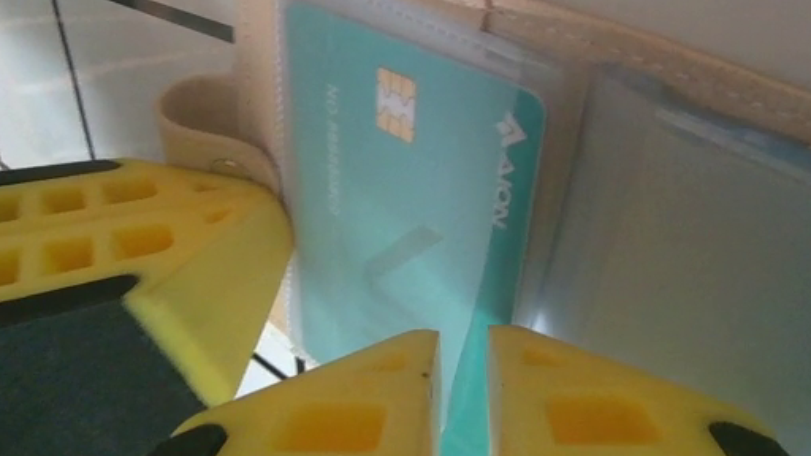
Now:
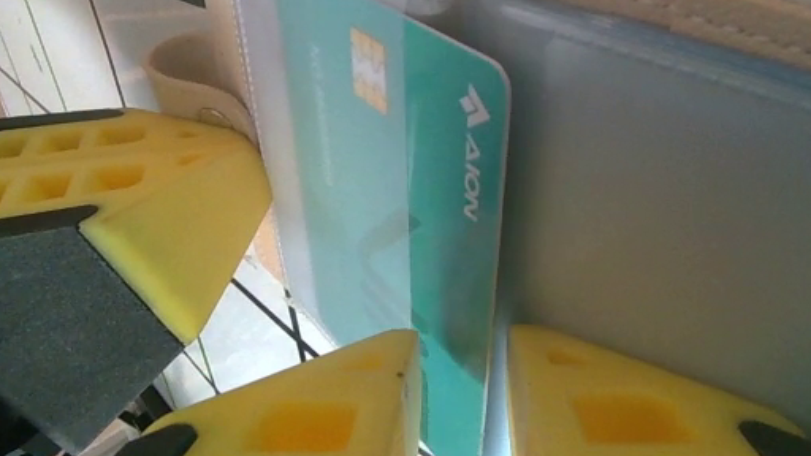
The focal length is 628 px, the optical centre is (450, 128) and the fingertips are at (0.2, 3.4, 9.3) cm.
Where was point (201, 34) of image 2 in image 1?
[222, 78]
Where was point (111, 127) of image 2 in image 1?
[114, 181]
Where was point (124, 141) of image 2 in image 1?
[135, 198]
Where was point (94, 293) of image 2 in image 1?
[129, 371]
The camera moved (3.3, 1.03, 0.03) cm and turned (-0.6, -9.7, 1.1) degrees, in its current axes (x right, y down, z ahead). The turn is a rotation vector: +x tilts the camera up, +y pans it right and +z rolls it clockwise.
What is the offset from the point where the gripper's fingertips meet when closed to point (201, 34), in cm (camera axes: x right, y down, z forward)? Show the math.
Match in image 1: (222, 78)
Lens distortion: small
Without the rotation = (222, 78) rotated by (0.6, 9.7, -1.1) degrees = (335, 77)
Parallax in x = 335 - 201 = 134 px
Pixels from centre = 335 - 450 = -115 px
Depth = (focal length × move right - pixels from centre × move ahead) / parallax = (628 × 3.3 - (-115) × 0.03) / 134 = (2072.4 - (-3.45)) / 134 = 2075.85 / 134 = 15.5 cm
Right of the camera = (x - centre x) × depth / focal length = (201 - 450) × 15.5 / 628 = -6.1 cm
Down from the camera = (y - centre y) × depth / focal length = (34 - 128) × 15.5 / 628 = -2.3 cm
Offset = (right, down, depth) - fingertips = (-6.1, -2.3, 15.5) - (0.2, 3.4, 9.3) = (-6.3, -5.7, 6.2) cm
Between the fingers? no
